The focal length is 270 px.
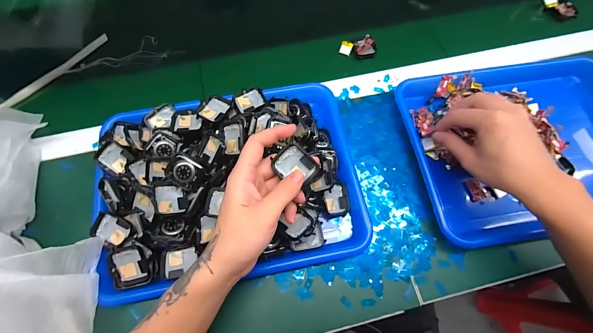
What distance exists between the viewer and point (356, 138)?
400mm

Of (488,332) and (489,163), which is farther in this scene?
(488,332)

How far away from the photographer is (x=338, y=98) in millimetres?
427

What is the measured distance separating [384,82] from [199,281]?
1.265 ft

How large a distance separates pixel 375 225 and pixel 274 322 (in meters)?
0.172

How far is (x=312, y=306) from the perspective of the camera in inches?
12.76

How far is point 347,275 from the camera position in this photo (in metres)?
0.335

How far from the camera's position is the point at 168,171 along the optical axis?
1.061 feet

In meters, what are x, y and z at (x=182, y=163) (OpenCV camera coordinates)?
(-0.136, -0.003, 0.323)

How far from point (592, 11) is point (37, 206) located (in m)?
1.594

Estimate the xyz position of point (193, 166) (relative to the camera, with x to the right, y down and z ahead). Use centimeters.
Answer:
(-12.4, 0.0, 32.4)

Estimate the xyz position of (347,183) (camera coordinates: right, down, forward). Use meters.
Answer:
(0.068, 0.023, 0.362)

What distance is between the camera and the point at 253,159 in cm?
25.6

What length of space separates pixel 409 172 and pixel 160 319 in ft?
1.118

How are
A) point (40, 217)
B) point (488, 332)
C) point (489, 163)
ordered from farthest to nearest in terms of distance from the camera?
1. point (488, 332)
2. point (40, 217)
3. point (489, 163)

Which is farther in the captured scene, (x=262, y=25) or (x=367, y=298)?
(x=262, y=25)

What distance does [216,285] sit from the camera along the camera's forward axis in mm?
235

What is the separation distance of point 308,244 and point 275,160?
124mm

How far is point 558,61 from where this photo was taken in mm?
418

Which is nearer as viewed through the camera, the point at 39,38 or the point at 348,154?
the point at 348,154

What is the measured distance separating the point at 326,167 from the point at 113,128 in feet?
0.966

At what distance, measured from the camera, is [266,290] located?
1.073 ft

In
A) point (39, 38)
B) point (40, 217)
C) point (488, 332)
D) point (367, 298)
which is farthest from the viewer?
point (488, 332)
